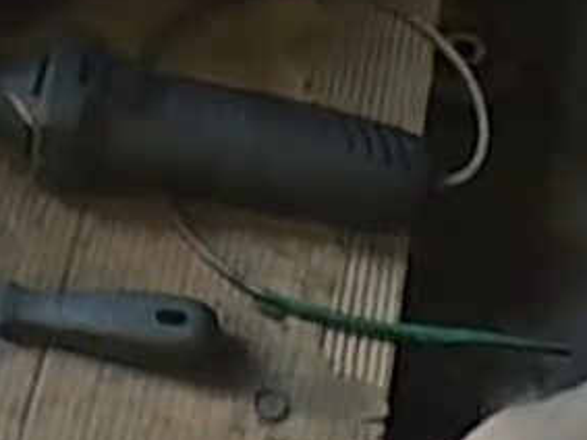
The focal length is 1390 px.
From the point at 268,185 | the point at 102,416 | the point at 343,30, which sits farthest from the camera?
the point at 343,30

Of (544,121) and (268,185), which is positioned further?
(544,121)

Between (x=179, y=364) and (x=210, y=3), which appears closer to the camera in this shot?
(x=179, y=364)

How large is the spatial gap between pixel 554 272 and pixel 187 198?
246 mm

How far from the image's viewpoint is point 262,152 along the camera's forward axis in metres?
0.710

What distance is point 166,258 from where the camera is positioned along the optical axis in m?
0.709

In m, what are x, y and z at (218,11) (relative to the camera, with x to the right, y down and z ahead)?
(-0.043, -0.120, 0.801)

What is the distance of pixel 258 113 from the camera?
70.5 centimetres

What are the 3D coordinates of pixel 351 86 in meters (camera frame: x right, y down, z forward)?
(0.032, -0.075, 0.788)

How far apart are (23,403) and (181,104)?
0.551ft

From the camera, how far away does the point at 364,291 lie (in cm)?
71.4

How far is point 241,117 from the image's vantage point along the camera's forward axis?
70.3 centimetres

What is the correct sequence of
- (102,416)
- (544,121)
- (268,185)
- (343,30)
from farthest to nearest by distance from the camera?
(544,121)
(343,30)
(268,185)
(102,416)

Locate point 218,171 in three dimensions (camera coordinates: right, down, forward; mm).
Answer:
(-38, -25, 714)

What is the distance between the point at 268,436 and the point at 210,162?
144mm

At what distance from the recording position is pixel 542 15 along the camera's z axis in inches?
39.56

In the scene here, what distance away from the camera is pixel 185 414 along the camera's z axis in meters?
0.663

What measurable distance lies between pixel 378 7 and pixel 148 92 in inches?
8.05

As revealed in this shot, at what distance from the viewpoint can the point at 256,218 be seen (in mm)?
733

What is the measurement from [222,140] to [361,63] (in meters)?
0.128

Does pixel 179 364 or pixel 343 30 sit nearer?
pixel 179 364

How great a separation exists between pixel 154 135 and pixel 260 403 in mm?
144

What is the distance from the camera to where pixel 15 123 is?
2.256ft
